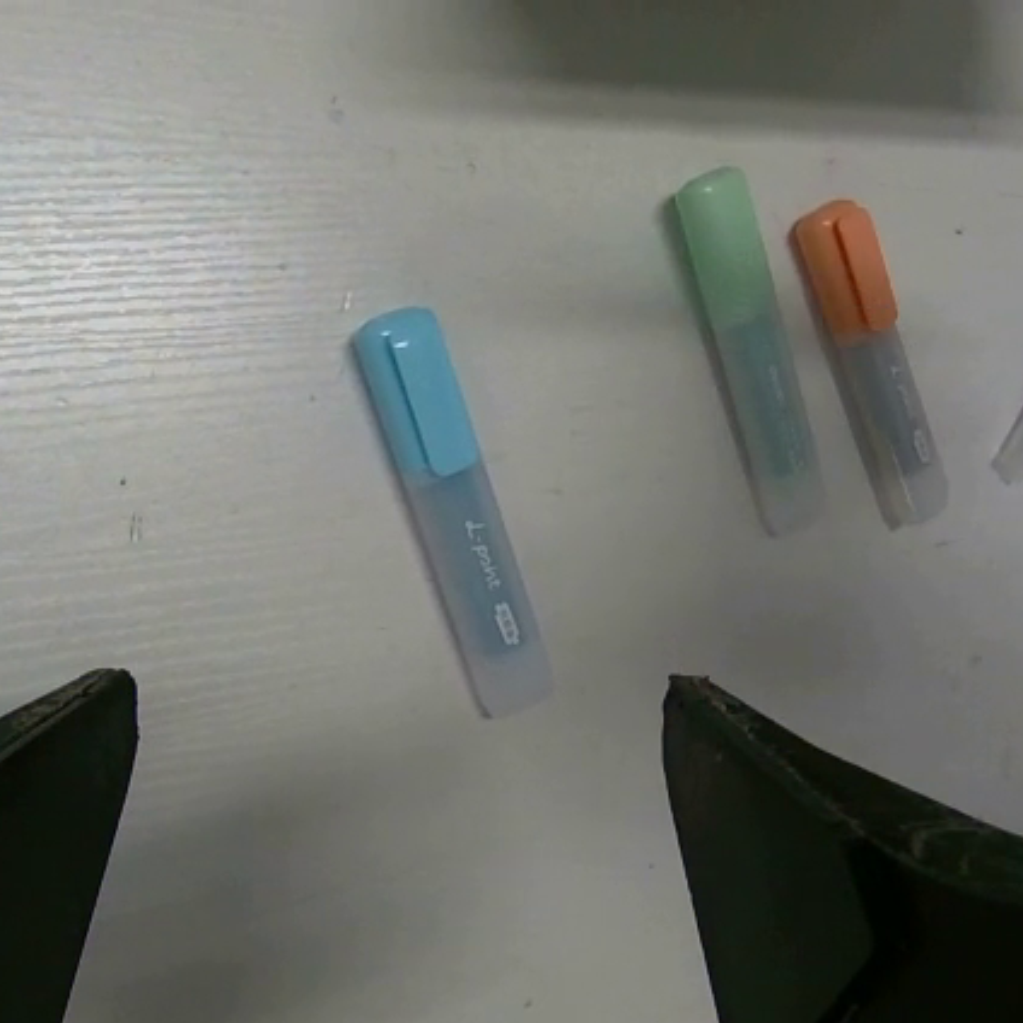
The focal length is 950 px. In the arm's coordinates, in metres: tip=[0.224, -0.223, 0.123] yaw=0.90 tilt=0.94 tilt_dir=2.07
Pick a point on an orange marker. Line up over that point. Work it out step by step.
Orange marker: at (840, 247)
Where the gripper would land: (213, 634)
Offset right in the image ≈ 0.203 m
Offset up in the image ≈ 0.121 m
Image right, in the arm's axes = (cos(yaw), sin(yaw)) = (cos(0.90), sin(0.90)) = (0.622, 0.783)
Image up, in the arm's axes = (-sin(yaw), cos(yaw)) = (-0.783, 0.622)
Move = offset right × image right + offset up × image up = 0.203 × (0.622, 0.783) + 0.121 × (-0.783, 0.622) = (0.032, 0.234) m
Target = tip + move = (0.224, -0.223) + (0.032, 0.234) = (0.256, 0.011) m
Length of the move = √(0.032² + 0.234²) = 0.236 m
Lined up before the move (within 0.02 m)? 0.236 ≥ 0.02, so no
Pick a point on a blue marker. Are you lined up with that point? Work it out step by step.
Blue marker: at (401, 348)
Where the gripper would land: (213, 634)
Offset right in the image ≈ 0.045 m
Offset up in the image ≈ 0.074 m
Image right, in the arm's axes = (cos(yaw), sin(yaw)) = (cos(0.90), sin(0.90)) = (0.622, 0.783)
Image up, in the arm's axes = (-sin(yaw), cos(yaw)) = (-0.783, 0.622)
Move = offset right × image right + offset up × image up = 0.045 × (0.622, 0.783) + 0.074 × (-0.783, 0.622) = (-0.030, 0.081) m
Target = tip + move = (0.224, -0.223) + (-0.030, 0.081) = (0.194, -0.142) m
Length of the move = √((-0.030)² + 0.081²) = 0.086 m
Lined up (within 0.02 m)? 0.086 ≥ 0.02, so no
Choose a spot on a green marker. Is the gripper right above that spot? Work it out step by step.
Green marker: at (717, 215)
Where the gripper would land: (213, 634)
Offset right in the image ≈ 0.149 m
Offset up in the image ≈ 0.123 m
Image right, in the arm's axes = (cos(yaw), sin(yaw)) = (cos(0.90), sin(0.90)) = (0.622, 0.783)
Image up, in the arm's axes = (-sin(yaw), cos(yaw)) = (-0.783, 0.622)
Move = offset right × image right + offset up × image up = 0.149 × (0.622, 0.783) + 0.123 × (-0.783, 0.622) = (-0.004, 0.193) m
Target = tip + move = (0.224, -0.223) + (-0.004, 0.193) = (0.220, -0.030) m
Length of the move = √((-0.004)² + 0.193²) = 0.193 m
Lined up (within 0.02 m)? 0.193 ≥ 0.02, so no
